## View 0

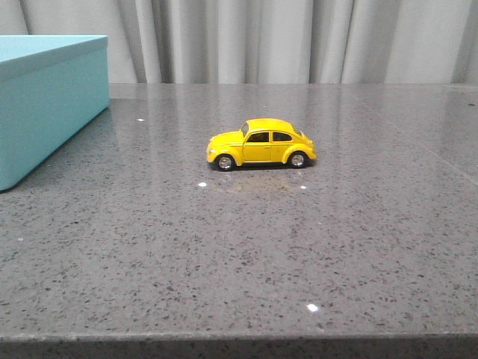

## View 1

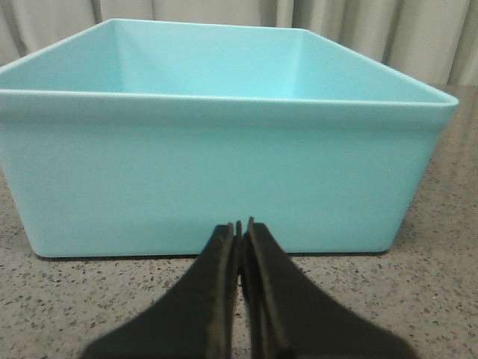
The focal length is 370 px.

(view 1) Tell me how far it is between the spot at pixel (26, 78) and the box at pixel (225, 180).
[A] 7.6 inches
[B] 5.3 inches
B
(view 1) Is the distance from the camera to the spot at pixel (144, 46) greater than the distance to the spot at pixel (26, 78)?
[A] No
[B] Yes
B
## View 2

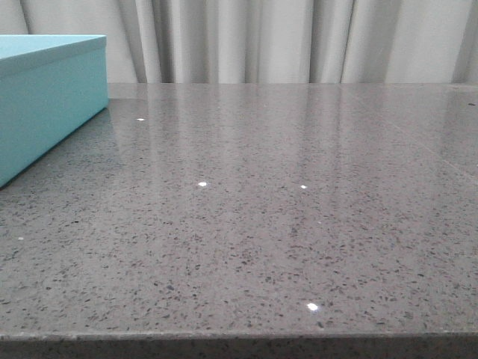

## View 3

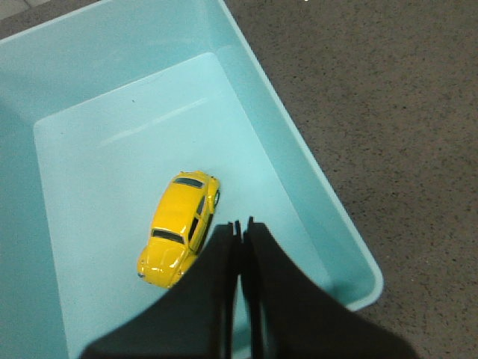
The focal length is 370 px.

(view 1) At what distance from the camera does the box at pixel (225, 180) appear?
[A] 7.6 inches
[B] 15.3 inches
A
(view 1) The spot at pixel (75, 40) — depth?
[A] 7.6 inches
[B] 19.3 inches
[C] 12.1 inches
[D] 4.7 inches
C
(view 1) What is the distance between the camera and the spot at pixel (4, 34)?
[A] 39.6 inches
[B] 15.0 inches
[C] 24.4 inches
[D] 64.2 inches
C
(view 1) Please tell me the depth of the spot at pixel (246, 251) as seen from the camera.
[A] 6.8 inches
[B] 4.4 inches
B
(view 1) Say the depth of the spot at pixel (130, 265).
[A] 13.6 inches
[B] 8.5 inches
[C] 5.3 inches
B
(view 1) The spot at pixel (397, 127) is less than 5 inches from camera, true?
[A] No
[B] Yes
A
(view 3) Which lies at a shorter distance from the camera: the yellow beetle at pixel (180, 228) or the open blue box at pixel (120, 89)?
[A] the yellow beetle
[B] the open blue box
A
